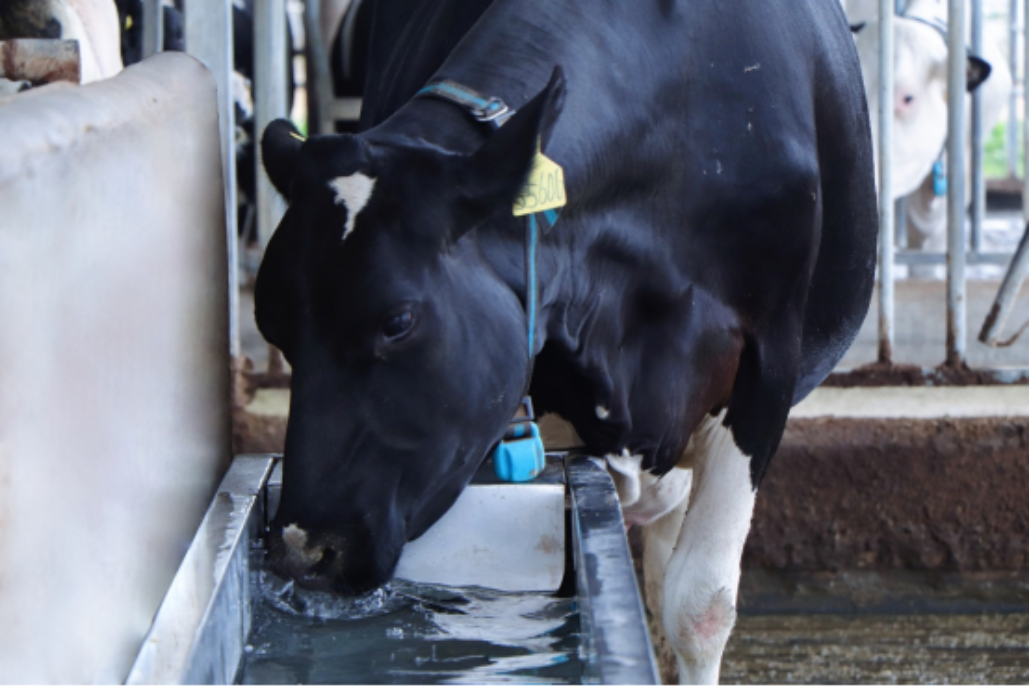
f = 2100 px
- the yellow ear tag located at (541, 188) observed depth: 2.4 m.
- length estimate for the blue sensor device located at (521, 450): 0.1 m.
